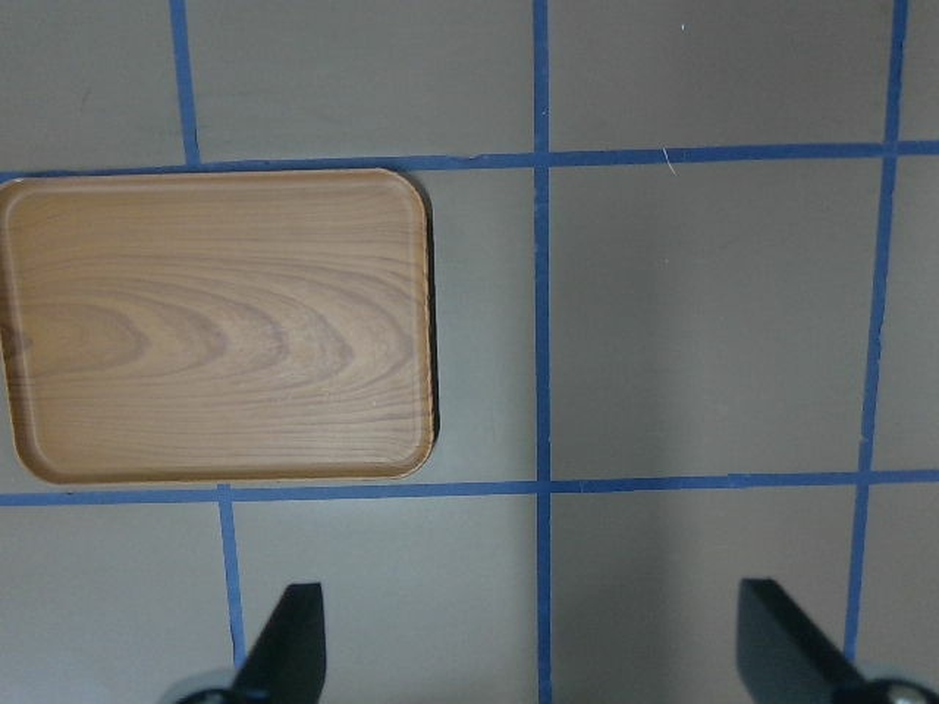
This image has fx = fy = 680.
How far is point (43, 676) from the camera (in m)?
0.545
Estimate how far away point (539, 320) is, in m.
0.491
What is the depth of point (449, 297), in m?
0.488
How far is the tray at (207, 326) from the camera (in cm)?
50.0
